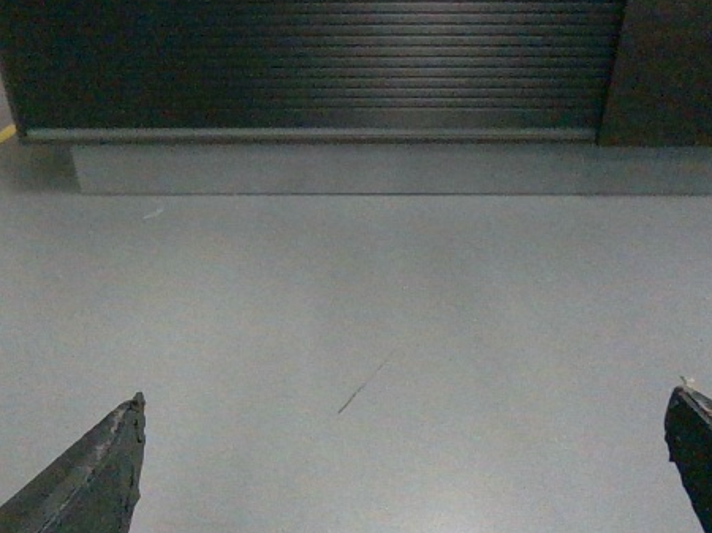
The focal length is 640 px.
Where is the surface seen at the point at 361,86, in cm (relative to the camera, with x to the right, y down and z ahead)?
(1.2, -41.4, 147.6)

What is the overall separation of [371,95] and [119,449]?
1.460m

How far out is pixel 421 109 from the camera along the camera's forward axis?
4.915 feet

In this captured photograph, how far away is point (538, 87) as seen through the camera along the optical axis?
1.476 meters

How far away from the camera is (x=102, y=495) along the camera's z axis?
82 mm

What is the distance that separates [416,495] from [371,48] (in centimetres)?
101.1

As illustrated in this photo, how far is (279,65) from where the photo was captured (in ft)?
4.811

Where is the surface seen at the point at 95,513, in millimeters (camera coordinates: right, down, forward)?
(-33, 32, 81)

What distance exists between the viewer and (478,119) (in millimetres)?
1492

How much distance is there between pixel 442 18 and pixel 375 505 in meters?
1.066

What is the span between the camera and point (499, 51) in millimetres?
1441

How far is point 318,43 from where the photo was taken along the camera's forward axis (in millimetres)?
1429

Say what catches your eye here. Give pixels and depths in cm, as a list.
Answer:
- checkout (314, 8): 140.9 cm

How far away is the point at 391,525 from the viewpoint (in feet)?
2.522
